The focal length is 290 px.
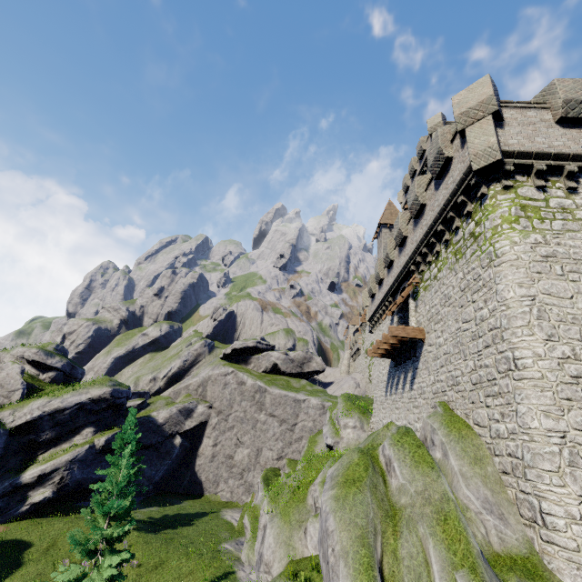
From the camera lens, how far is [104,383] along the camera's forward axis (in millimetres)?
34719

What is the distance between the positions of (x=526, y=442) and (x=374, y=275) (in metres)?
20.2

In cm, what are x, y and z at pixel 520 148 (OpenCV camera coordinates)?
(813, -504, 1030)

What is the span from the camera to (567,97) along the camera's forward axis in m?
10.5

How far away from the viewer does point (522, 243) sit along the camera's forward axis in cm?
925

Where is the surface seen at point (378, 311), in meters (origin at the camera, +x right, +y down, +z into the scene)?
(7.53, 1.76, 24.97)

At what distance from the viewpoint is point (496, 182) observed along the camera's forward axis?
10414 mm

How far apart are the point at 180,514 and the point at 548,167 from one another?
44252mm

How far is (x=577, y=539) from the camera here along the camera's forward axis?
20.9 ft

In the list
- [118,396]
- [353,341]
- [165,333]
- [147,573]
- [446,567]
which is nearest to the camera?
[446,567]

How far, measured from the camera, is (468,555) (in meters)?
5.99

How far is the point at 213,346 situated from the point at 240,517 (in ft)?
121

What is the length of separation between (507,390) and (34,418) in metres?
40.7

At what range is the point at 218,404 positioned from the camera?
4575 cm

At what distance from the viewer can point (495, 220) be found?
1003 cm

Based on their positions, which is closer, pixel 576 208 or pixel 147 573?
pixel 576 208

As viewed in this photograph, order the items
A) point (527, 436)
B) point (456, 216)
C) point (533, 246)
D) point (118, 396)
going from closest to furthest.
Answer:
1. point (527, 436)
2. point (533, 246)
3. point (456, 216)
4. point (118, 396)

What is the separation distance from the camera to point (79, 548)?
53.9 ft

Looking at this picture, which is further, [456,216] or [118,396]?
[118,396]

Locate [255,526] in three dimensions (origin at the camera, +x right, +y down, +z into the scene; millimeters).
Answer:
(-3477, 22846, 28172)

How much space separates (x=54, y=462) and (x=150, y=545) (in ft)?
42.8

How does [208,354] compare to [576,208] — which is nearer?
[576,208]

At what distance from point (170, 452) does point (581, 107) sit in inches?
1994
